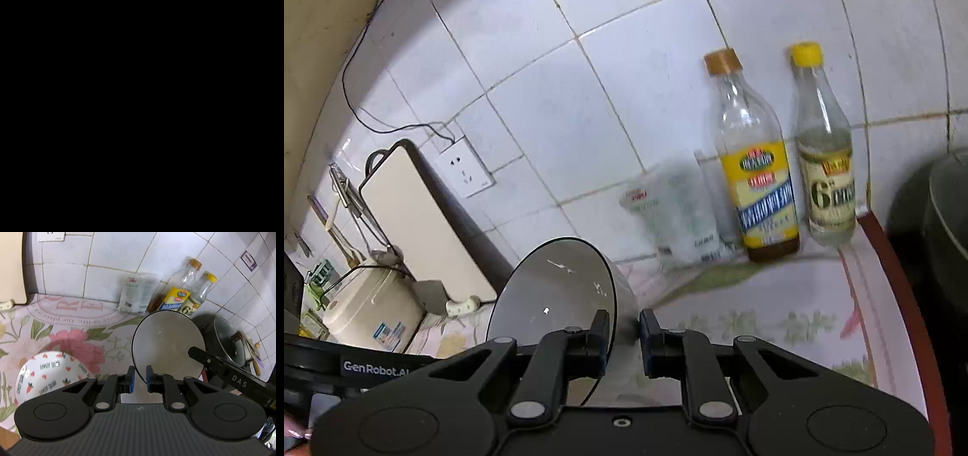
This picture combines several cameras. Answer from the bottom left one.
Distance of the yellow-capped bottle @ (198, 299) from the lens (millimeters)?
Approx. 409 millimeters
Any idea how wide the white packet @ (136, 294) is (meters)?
Approx. 0.10 meters
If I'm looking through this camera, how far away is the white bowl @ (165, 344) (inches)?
Approx. 8 inches
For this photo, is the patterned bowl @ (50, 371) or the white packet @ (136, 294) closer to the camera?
The patterned bowl
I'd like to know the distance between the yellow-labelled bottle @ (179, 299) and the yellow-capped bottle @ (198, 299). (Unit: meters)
Approx. 0.08 meters
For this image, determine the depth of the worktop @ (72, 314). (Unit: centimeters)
Approx. 36 centimeters
